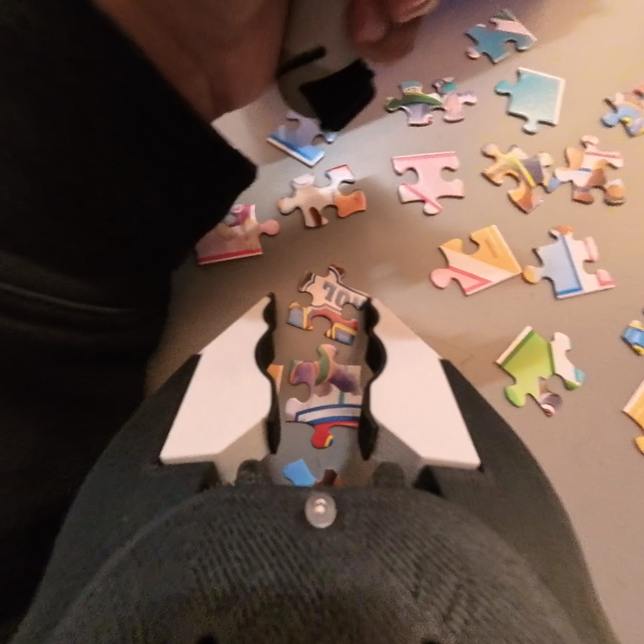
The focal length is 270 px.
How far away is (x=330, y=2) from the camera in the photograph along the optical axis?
81mm

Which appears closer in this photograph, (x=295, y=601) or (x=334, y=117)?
(x=295, y=601)

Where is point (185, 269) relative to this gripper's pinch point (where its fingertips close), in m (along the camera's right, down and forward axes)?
(-0.079, -0.016, 0.005)

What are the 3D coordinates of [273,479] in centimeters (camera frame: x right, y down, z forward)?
(-2.5, 8.1, 13.8)

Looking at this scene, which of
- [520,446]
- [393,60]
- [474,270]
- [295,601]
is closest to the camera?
[295,601]

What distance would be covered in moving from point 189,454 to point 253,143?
185 mm

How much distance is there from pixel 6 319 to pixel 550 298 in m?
0.24

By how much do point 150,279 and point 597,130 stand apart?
28.9 centimetres

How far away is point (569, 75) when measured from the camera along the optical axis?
0.19 meters

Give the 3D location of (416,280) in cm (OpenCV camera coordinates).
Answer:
(5.6, -2.4, 16.1)

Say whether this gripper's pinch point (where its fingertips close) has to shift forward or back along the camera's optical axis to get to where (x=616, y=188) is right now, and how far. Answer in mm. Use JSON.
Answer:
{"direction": "forward", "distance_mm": 20}

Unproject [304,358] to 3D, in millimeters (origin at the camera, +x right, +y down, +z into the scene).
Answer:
(-10, 20, 150)

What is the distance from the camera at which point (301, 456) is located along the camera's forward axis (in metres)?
0.14

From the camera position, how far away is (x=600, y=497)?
13.9 centimetres

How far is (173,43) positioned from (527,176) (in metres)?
0.20

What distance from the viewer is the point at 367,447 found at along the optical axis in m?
0.08

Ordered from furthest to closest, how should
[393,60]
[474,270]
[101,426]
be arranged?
1. [474,270]
2. [101,426]
3. [393,60]

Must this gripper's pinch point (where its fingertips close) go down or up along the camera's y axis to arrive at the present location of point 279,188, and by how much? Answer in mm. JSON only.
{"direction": "up", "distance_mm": 69}

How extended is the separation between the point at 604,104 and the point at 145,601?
327 mm

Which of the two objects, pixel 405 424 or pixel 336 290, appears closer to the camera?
pixel 405 424

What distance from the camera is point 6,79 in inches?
2.41

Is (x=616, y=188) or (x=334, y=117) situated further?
(x=616, y=188)

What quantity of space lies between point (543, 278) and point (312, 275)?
139 mm

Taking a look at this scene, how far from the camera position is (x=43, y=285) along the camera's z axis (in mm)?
82

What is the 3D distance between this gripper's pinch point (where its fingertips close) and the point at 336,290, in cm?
1.1

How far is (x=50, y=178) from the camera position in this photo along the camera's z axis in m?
0.07

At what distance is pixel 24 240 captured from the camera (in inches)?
3.03
